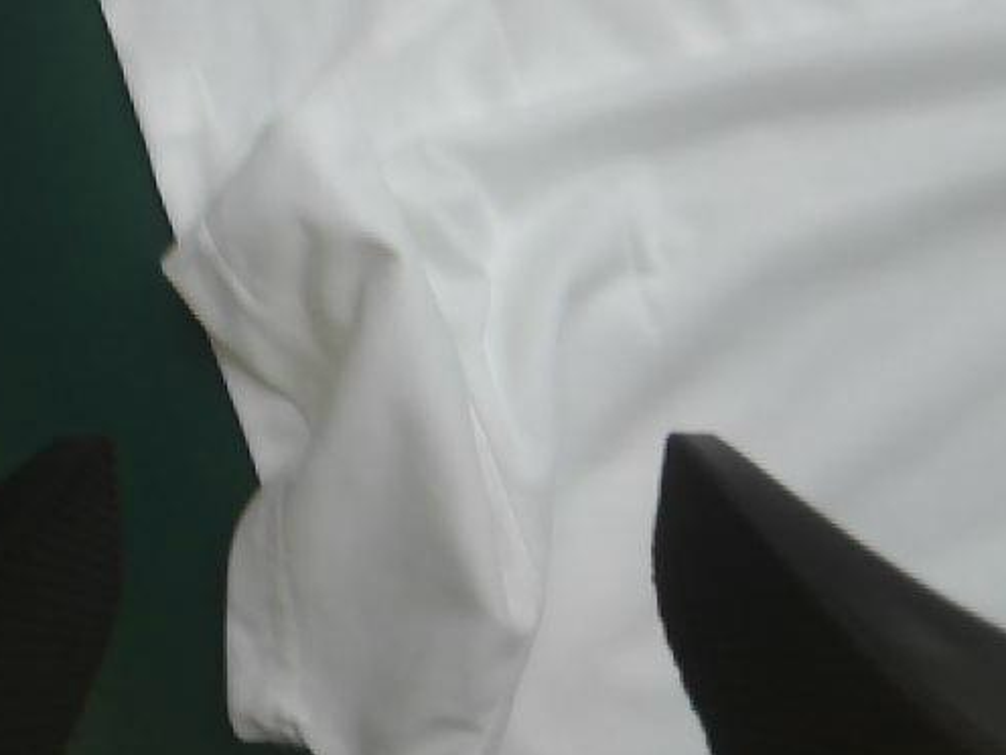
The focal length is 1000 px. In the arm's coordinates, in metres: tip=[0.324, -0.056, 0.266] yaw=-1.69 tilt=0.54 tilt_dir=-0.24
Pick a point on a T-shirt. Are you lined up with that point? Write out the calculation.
T-shirt: pixel (585, 132)
Spot straight below the gripper: (351, 449)
Gap right in the picture ≈ 0.078 m
Gap up in the picture ≈ 0.098 m
Picture right, in the arm's axes = (cos(yaw), sin(yaw)) = (cos(-1.69), sin(-1.69)) = (-0.119, -0.993)
Picture up, in the arm's axes = (-sin(yaw), cos(yaw)) = (0.993, -0.119)
Move = gap right × picture right + gap up × picture up = 0.078 × (-0.119, -0.993) + 0.098 × (0.993, -0.119) = (0.088, -0.089) m
New position = tip + move = (0.324, -0.056) + (0.088, -0.089) = (0.412, -0.145) m
Length of the move = √(0.088² + (-0.089)²) = 0.125 m
Lined up (within 0.02 m)? 0.125 ≥ 0.02, so no
